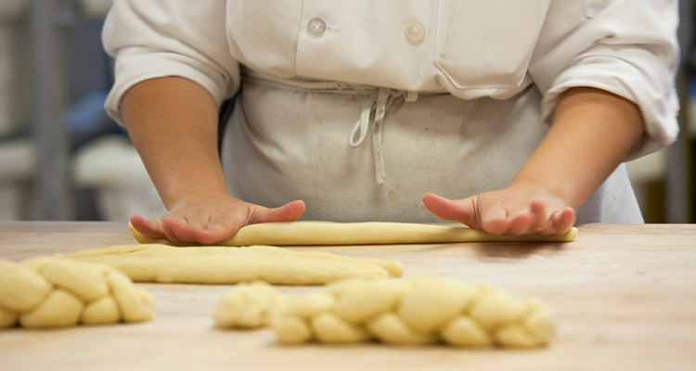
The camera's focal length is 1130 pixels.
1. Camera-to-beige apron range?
Approx. 1.34 meters
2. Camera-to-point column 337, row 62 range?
Approx. 1.29 meters
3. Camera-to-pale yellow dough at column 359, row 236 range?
Approx. 1.20 meters
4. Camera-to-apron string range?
Approx. 1.33 meters
